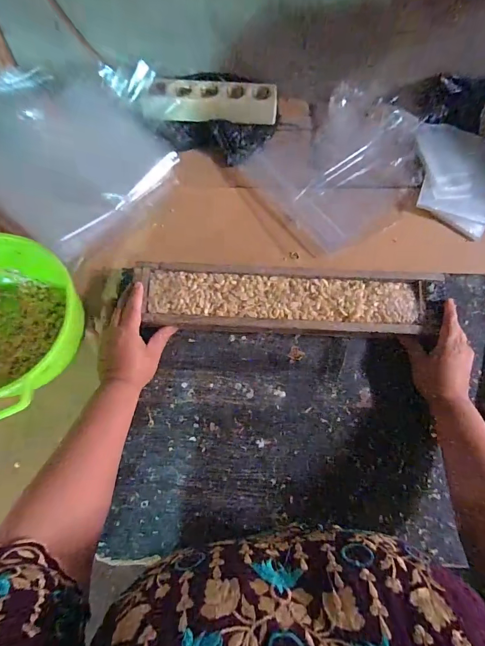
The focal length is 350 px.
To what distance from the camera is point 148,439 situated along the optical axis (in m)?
0.462

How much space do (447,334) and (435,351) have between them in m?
0.027

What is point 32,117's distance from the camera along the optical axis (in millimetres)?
669

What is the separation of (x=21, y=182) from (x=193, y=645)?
79.8cm

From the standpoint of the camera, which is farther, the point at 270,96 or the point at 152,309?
the point at 270,96

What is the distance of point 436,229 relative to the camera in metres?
0.568

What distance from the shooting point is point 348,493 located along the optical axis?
17.15 inches

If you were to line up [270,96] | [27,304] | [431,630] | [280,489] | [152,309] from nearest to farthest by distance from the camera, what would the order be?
[431,630] → [280,489] → [152,309] → [27,304] → [270,96]

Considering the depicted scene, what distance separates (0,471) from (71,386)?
0.164 metres

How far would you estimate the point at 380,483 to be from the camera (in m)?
0.437

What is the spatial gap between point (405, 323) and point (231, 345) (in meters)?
0.241

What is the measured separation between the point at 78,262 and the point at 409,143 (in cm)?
58.5

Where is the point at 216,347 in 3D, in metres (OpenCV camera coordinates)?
(-0.035, 0.037, 0.502)

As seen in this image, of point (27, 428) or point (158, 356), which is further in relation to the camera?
point (27, 428)

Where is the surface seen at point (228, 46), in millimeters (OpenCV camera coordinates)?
(-19, -430, 577)

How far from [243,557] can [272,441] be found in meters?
0.220

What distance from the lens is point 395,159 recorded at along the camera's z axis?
608 mm

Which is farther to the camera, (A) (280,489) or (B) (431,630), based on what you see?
(A) (280,489)

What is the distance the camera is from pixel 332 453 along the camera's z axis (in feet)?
1.486

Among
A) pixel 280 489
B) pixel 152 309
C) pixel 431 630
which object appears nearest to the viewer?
pixel 431 630

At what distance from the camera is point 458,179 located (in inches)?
23.17

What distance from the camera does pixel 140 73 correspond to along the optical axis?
1.962 feet

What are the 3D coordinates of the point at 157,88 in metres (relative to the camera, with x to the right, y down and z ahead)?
(-0.138, -0.389, 0.619)
